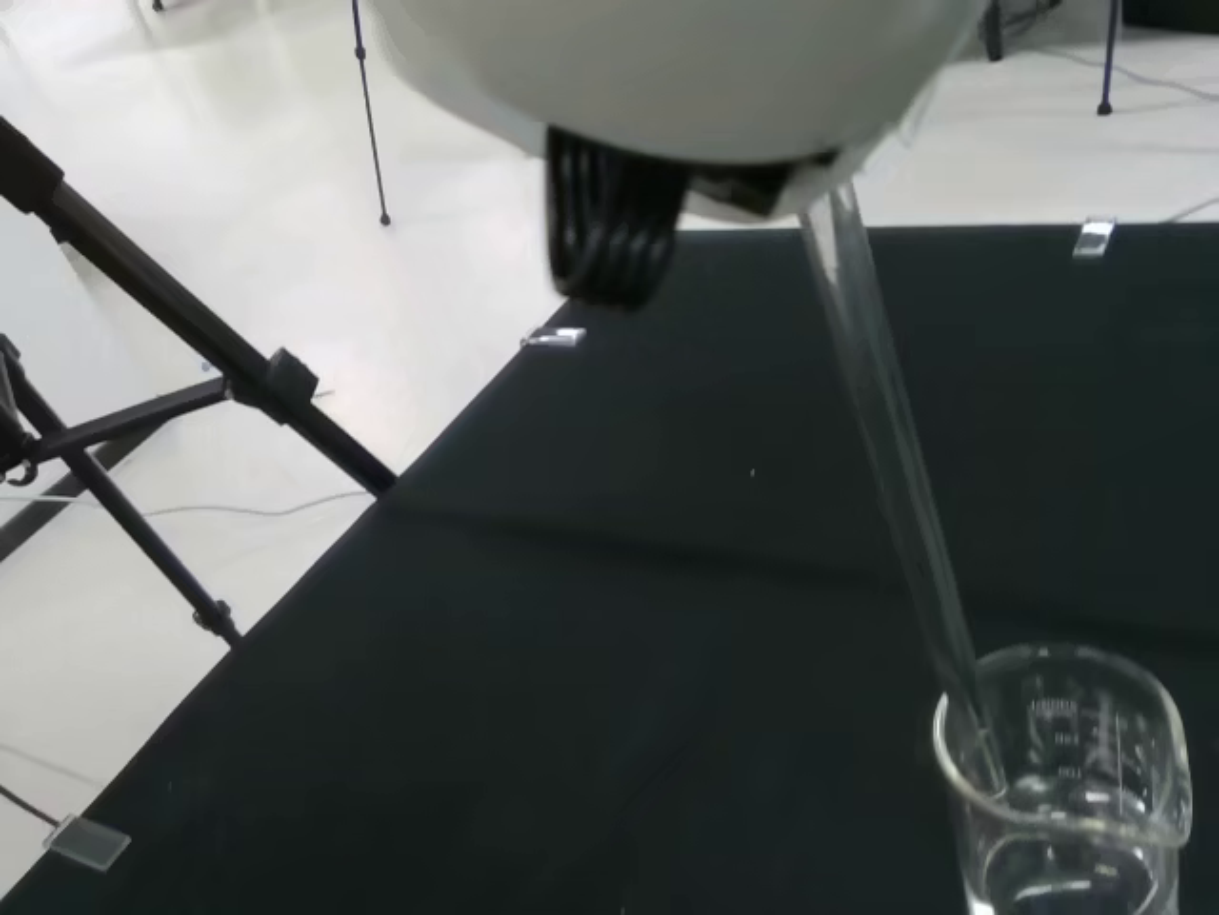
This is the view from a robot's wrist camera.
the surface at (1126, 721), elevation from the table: 0.077 meters.
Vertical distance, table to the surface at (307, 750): 0.000 meters.
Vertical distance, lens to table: 0.382 meters.
